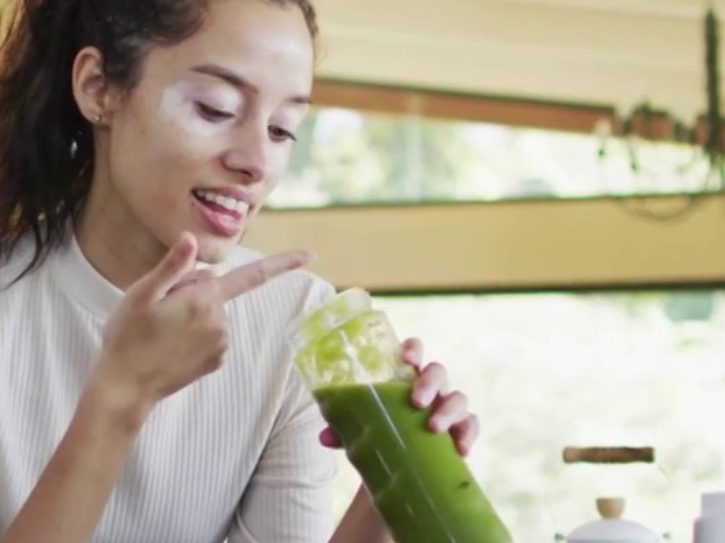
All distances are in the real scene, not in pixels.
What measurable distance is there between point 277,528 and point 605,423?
8.22m

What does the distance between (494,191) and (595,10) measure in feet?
4.82

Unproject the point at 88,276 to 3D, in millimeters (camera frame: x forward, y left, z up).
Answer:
(1682, 236, -4)

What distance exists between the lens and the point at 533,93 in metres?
10.2

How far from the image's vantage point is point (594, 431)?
32.3ft

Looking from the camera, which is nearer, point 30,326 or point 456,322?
point 30,326

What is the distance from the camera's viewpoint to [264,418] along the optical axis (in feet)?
5.65

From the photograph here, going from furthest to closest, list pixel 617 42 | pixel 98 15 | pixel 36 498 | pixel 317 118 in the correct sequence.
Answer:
pixel 317 118, pixel 617 42, pixel 98 15, pixel 36 498

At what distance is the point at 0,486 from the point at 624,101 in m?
8.69

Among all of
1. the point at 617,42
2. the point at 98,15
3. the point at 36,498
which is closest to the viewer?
the point at 36,498

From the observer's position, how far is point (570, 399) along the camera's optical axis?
987 cm

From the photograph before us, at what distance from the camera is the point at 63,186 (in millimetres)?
1771

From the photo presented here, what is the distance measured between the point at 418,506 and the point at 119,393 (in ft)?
0.79

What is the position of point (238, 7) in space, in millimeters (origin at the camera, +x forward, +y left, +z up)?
(1681, 106, 225)

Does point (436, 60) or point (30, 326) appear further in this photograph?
point (436, 60)

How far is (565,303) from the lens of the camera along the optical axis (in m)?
9.88

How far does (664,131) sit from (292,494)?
7.65 meters

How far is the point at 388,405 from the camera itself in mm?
1468

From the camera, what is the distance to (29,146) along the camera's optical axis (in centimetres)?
176

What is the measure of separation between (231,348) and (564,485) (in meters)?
8.32

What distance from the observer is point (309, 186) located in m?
10.2

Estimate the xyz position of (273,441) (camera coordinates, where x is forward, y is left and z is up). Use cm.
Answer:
(175, 8, -15)

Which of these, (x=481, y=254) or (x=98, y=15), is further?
(x=481, y=254)
